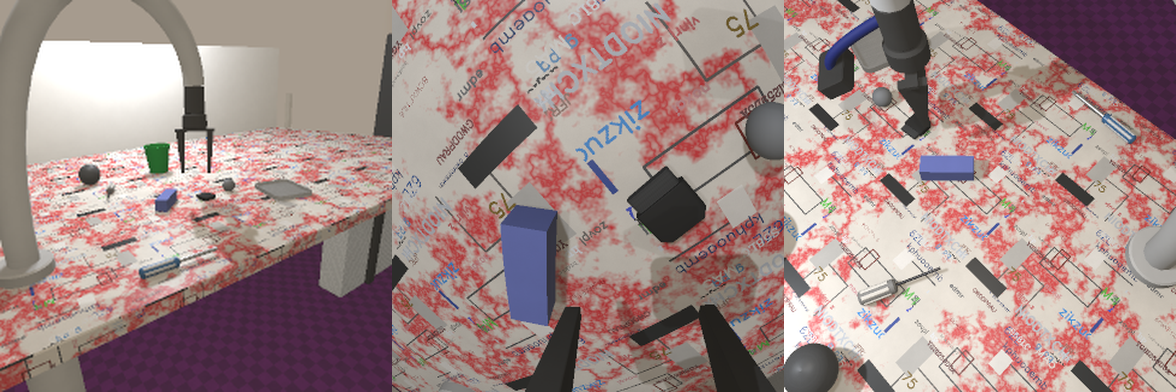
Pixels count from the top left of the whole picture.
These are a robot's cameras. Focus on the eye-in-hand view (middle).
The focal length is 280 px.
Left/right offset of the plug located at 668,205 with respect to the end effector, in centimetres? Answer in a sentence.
The lateral move that lines the hand up with the plug located at 668,205 is 2.0 cm right.
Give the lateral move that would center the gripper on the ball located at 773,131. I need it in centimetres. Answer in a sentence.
With respect to the gripper tips, the lateral displacement of the ball located at 773,131 is 7.2 cm right.
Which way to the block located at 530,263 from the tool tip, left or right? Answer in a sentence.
From the hand's current position, the block located at 530,263 is to the left.
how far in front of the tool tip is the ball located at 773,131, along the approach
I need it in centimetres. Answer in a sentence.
The approach depth from the fingertips to the ball located at 773,131 is about 3.6 cm.
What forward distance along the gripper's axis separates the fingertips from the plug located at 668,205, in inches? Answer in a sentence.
Only counting the approach direction, the plug located at 668,205 is forward of the fingertip plane by 2.4 in.
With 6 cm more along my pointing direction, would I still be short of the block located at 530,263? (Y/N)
N
